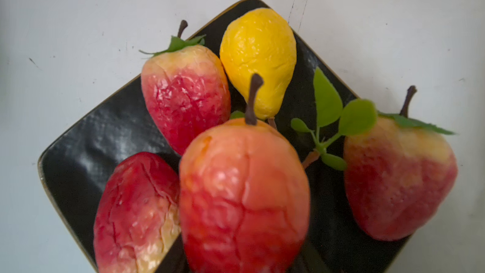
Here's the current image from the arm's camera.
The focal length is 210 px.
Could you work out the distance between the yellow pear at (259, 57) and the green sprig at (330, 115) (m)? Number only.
0.050
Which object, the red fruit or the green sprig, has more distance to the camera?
green sprig
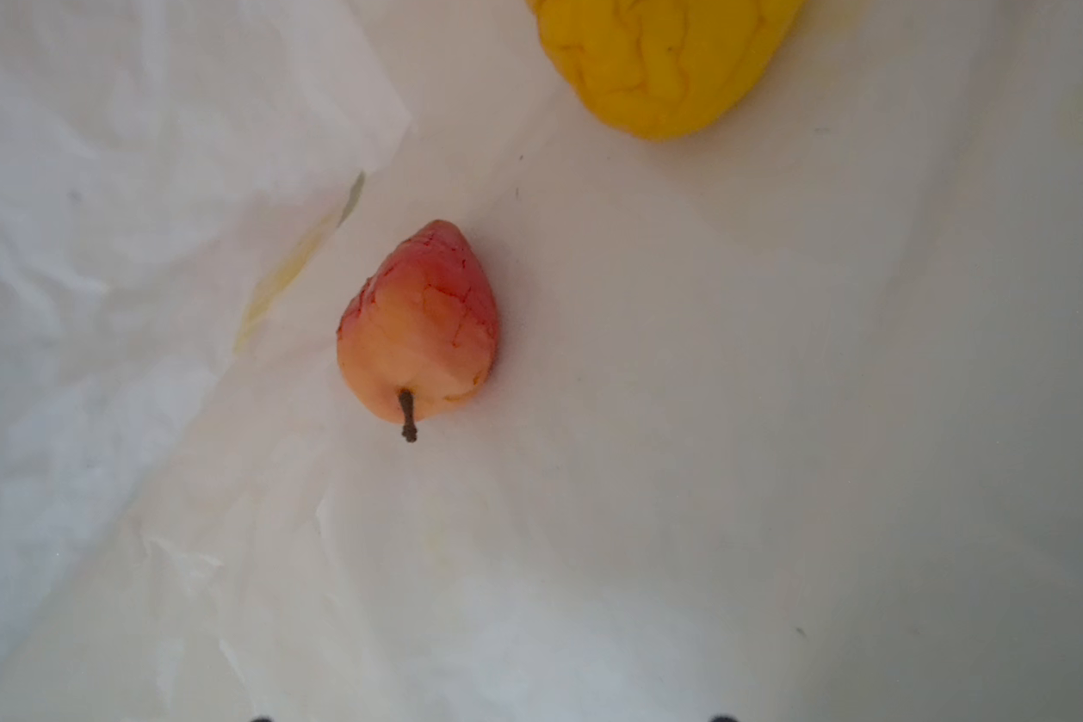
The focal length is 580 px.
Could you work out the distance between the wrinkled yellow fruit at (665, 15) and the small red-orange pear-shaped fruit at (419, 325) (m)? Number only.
0.095
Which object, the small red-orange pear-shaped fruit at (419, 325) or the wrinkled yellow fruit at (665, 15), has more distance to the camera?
small red-orange pear-shaped fruit
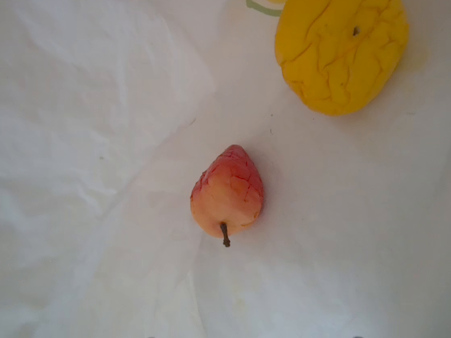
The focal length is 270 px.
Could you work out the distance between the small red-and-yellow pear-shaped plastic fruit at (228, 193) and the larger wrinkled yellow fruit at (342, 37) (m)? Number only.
0.105
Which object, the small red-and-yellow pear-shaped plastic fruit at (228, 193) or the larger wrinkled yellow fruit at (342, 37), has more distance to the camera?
small red-and-yellow pear-shaped plastic fruit
